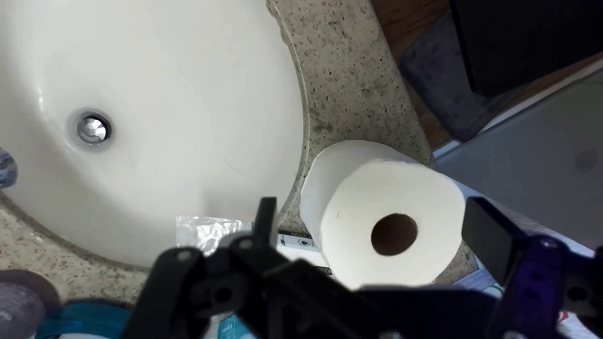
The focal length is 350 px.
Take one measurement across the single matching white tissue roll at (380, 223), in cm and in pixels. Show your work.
Physical size ≈ 16.7 cm
Opposite edges: (303, 183), (452, 260)
Size in pixels = √((452 − 303)² + (260 − 183)²) = 168 px
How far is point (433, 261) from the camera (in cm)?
31.9
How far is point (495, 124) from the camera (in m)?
1.42
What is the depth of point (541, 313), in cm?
7.7
